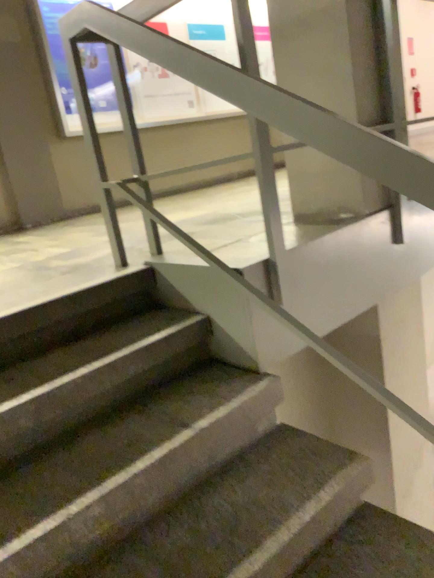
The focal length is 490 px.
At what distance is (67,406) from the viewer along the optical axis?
1325 millimetres

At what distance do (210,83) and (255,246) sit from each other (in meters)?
0.69

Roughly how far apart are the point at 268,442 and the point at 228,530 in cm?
36

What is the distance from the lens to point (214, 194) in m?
3.70

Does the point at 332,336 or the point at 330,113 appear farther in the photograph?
the point at 332,336

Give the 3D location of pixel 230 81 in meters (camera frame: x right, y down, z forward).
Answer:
(0.04, -0.50, 1.21)

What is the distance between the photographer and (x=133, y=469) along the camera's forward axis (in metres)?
1.15

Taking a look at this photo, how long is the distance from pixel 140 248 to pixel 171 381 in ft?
3.45

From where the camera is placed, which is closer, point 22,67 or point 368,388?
point 368,388

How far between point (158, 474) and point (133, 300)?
721 millimetres

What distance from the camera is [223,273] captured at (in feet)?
4.99

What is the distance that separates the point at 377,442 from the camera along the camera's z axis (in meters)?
2.23

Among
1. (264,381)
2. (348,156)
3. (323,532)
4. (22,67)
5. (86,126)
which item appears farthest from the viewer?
(22,67)

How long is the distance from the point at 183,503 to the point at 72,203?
3.97 m

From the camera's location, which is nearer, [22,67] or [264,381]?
[264,381]

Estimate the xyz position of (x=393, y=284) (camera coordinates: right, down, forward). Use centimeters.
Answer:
(73, 1, 200)

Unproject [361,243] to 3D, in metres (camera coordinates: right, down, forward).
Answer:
(0.56, -0.15, 1.86)

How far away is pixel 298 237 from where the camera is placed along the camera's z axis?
207cm

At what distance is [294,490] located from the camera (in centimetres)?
124

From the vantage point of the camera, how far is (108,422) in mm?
1403

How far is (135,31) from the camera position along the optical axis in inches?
57.0

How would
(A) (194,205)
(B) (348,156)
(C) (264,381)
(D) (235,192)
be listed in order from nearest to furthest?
1. (B) (348,156)
2. (C) (264,381)
3. (A) (194,205)
4. (D) (235,192)

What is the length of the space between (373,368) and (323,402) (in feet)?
1.05
